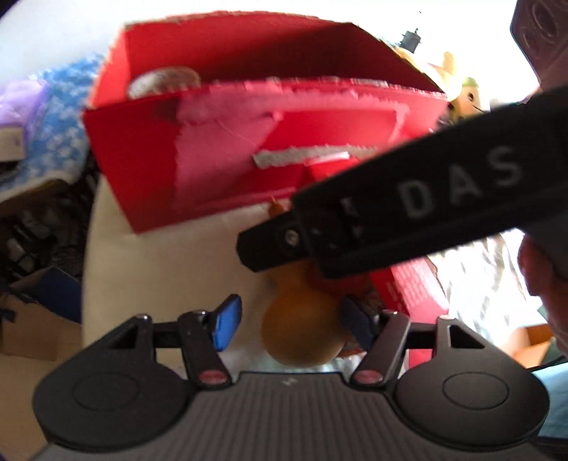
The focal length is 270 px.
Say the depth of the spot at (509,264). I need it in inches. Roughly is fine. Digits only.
11
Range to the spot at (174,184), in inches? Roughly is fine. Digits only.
7
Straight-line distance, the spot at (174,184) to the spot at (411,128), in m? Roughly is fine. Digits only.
0.20
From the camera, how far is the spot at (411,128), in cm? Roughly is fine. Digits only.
21
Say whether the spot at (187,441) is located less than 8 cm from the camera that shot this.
yes
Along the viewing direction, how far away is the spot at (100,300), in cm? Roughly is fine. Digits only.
16
